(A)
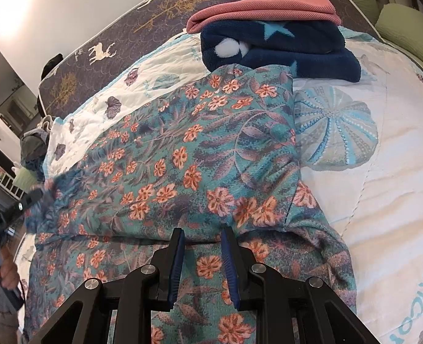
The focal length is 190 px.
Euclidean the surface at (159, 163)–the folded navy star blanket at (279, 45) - 18 centimeters
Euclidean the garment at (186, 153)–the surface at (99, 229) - 11 centimeters
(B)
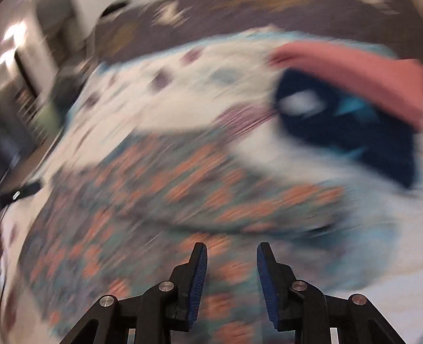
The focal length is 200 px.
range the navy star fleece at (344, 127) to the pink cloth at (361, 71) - 7 centimeters
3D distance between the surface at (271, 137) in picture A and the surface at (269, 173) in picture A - 3 centimeters
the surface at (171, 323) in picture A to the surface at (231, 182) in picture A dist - 9 centimeters
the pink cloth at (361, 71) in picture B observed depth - 14 centimeters
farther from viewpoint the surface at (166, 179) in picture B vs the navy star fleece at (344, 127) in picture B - the surface at (166, 179) in picture B
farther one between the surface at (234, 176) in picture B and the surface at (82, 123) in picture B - the surface at (82, 123) in picture B
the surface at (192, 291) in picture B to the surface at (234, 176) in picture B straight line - 15 centimeters
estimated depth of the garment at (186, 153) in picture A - 14 centimeters
